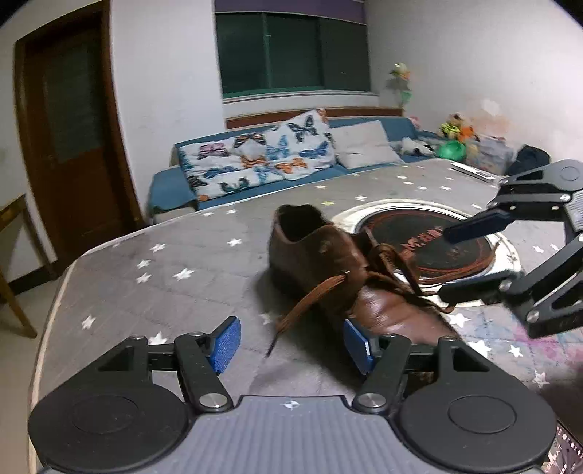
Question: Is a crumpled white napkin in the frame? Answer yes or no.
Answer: no

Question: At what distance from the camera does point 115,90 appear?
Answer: 4.4 feet, roughly.

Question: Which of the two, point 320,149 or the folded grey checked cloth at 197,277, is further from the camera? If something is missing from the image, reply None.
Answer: None

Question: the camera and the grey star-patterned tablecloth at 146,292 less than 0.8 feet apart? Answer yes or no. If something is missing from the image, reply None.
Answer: no

